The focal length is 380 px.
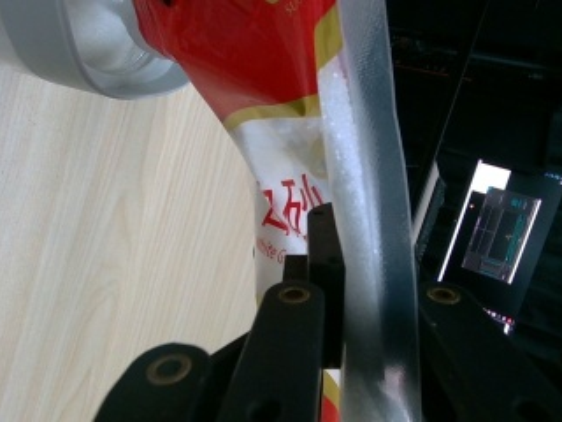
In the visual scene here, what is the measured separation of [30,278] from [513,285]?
5.164 feet

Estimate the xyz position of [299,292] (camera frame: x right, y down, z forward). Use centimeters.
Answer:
(0.4, 1.6, 7.5)

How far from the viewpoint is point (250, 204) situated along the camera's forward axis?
50.0 centimetres

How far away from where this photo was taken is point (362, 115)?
6.7 centimetres

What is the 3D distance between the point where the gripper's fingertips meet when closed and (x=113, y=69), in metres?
0.142

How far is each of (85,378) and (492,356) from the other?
37.7 centimetres

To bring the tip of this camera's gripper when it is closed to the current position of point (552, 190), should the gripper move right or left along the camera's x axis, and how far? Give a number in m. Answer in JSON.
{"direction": "right", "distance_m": 1.009}

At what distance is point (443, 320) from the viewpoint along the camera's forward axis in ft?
0.207

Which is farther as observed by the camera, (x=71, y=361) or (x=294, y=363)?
(x=71, y=361)

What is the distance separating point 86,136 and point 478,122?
1583 mm

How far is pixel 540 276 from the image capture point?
1.591 m

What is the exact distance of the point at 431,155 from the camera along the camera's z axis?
1.149 meters

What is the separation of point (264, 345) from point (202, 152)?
0.346 m

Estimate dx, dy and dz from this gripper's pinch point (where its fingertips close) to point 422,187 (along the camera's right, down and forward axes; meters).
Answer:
(0.427, -0.081, 1.057)

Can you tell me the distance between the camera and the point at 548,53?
4.121 ft

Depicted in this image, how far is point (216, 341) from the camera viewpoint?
0.541 meters

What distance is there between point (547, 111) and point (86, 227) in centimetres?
170.9

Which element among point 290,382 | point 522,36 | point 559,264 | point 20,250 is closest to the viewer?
point 290,382

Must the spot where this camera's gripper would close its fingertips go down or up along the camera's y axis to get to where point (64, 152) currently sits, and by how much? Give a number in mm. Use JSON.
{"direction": "up", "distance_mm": 46}

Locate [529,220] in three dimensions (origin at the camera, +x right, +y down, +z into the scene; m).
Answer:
(0.958, 0.037, 1.390)

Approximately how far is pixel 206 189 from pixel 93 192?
0.130 meters

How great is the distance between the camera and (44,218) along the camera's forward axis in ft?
0.884

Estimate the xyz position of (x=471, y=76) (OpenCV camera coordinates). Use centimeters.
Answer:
(82.3, -58.2, 157.8)

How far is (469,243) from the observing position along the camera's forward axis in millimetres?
1482

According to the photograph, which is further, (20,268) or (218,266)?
(218,266)

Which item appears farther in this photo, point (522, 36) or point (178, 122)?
point (522, 36)

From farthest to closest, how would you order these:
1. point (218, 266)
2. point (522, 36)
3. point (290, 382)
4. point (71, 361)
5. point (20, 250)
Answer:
point (522, 36), point (218, 266), point (71, 361), point (20, 250), point (290, 382)
